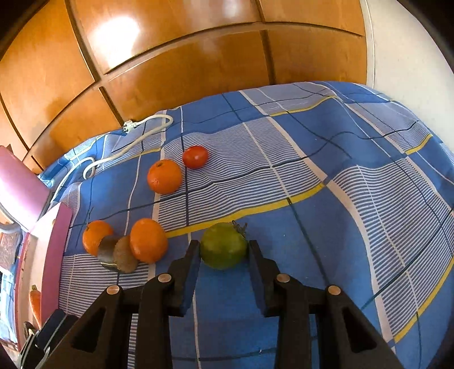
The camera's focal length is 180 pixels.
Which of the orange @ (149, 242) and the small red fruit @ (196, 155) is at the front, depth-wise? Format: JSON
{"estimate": "orange"}

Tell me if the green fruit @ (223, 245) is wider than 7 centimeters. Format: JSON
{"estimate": false}

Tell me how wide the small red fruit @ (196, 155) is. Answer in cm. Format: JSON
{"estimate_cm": 3.0}

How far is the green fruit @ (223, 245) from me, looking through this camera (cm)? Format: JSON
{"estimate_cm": 10.5}

